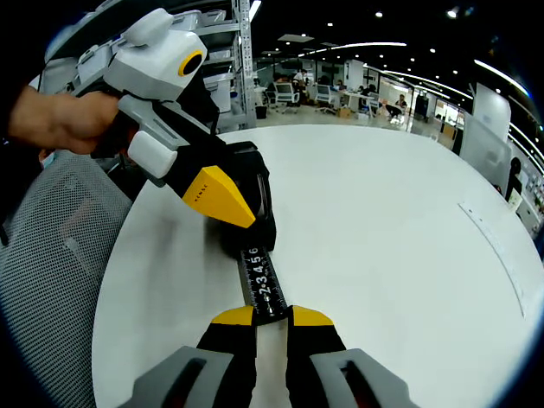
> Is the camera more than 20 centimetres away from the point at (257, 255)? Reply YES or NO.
NO
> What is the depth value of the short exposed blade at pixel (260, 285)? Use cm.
The short exposed blade at pixel (260, 285) sits about 11.9 centimetres away.
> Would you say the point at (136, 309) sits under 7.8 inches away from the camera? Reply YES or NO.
YES
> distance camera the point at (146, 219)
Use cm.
Roughly 20.6 centimetres.
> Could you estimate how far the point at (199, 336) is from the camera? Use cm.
Estimated at 10.2 centimetres.
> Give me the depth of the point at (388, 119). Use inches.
Its depth is about 149.7 inches.
